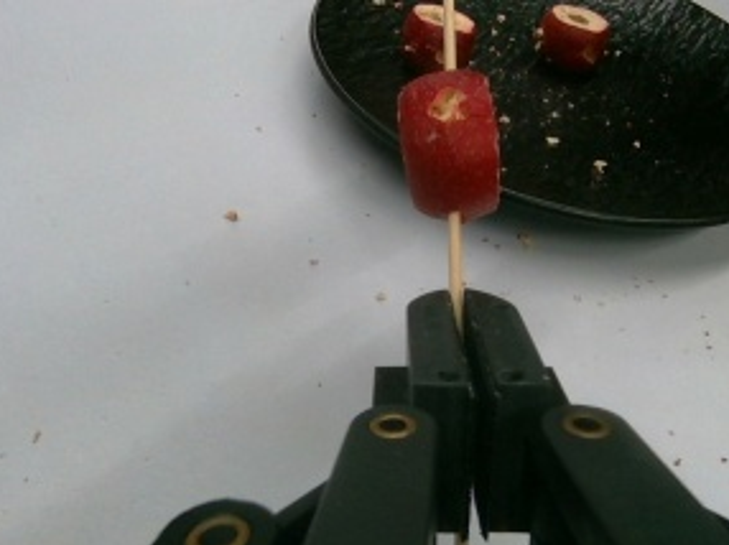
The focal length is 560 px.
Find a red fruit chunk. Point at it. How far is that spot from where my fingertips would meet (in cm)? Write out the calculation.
Where the fingertips would meet: at (448, 342), depth ≈ 11.4 cm
Red fruit chunk: at (447, 103), depth ≈ 8.6 cm
Ahead = object depth − fingertip depth = 8.6 − 11.4 = -2.8 cm
Right of the fingertips ≈ -0.2 cm
Down from the fingertips ≈ -3.9 cm
Straight-line distance = √(ahead² + right² + down²) = √((-2.8)² + (-0.2)² + (-3.9)²) = 4.8 cm
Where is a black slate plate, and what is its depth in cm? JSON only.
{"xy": [686, 110], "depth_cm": 23.6}
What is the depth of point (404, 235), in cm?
18.3
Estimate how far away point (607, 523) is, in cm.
5.3
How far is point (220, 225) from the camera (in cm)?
17.5
